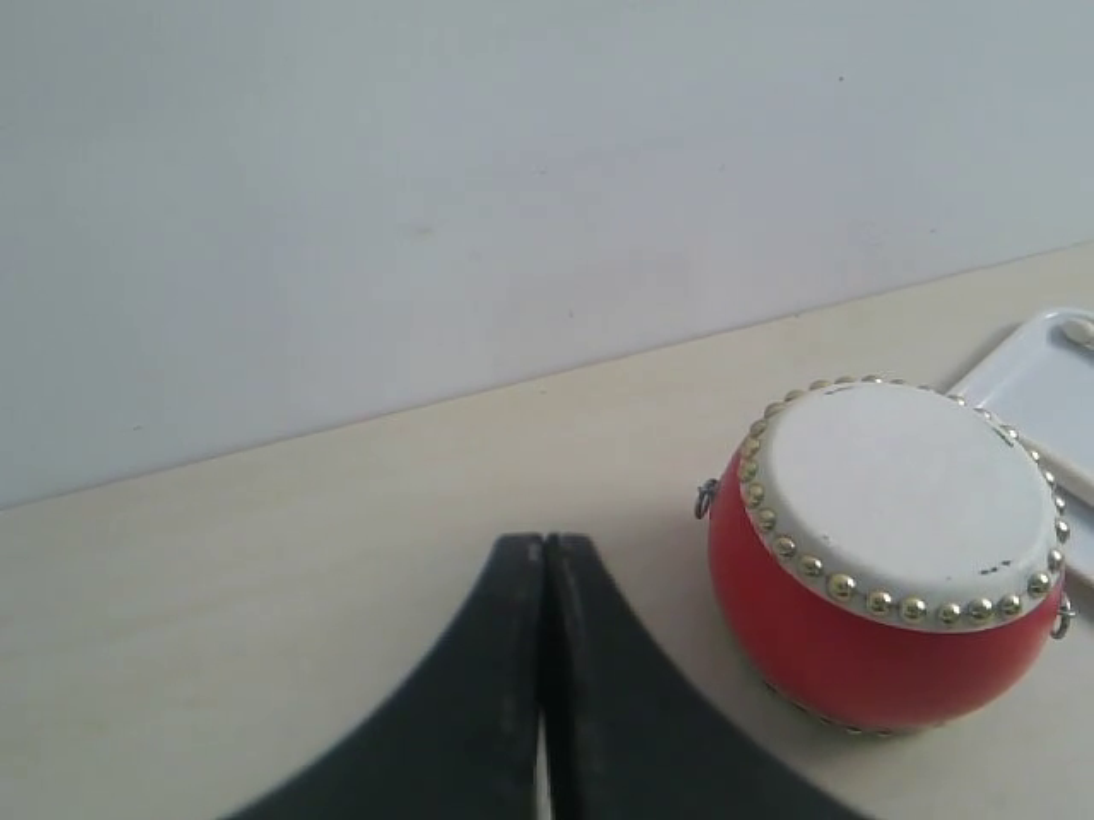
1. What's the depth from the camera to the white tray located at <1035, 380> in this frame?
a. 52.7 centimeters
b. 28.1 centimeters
a
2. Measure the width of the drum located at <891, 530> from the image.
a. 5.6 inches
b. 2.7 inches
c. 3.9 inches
a
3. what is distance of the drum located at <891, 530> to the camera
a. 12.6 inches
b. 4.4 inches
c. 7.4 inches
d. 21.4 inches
a
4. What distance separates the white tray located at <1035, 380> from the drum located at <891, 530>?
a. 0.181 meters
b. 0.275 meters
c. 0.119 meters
b
